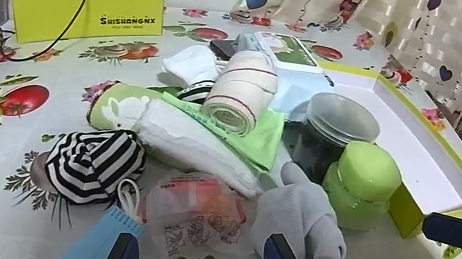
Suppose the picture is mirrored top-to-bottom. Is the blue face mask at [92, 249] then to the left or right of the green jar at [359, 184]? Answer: Left.
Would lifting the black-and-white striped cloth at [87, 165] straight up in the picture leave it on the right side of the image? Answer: No.
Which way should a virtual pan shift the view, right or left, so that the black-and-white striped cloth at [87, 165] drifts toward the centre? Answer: Left.
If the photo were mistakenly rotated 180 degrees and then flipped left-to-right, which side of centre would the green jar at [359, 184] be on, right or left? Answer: Right.
